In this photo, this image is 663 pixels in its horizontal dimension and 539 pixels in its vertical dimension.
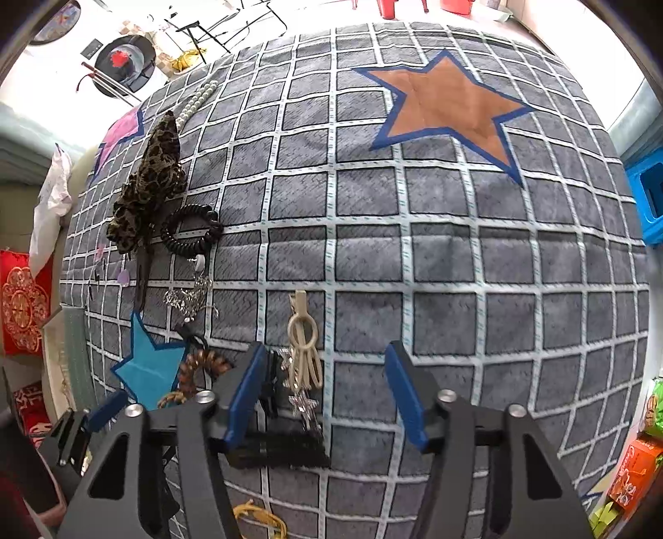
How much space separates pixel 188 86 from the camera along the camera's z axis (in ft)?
0.75

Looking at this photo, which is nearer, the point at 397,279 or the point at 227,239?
the point at 397,279

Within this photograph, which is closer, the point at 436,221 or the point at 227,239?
the point at 436,221

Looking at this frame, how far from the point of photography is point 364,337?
134mm

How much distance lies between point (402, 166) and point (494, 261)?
79mm

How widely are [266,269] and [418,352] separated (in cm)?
10.0

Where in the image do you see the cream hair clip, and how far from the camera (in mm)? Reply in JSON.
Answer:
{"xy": [304, 348], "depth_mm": 138}

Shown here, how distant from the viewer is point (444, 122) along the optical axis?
0.14 m

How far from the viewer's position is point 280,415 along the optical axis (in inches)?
5.46

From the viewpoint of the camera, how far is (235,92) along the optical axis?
0.20m

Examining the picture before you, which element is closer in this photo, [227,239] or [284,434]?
[284,434]

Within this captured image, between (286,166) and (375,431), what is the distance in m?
0.18

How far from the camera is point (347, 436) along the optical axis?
0.419ft

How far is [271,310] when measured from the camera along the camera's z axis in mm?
149

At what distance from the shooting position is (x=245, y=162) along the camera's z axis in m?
0.17

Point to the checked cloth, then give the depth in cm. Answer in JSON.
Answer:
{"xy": [456, 256], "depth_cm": 12.6}

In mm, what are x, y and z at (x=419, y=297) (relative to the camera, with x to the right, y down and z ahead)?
(50, 8, 129)

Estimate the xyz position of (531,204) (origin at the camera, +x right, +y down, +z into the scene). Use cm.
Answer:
(13.1, -5.0, 11.6)

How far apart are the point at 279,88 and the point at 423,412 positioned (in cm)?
25.3
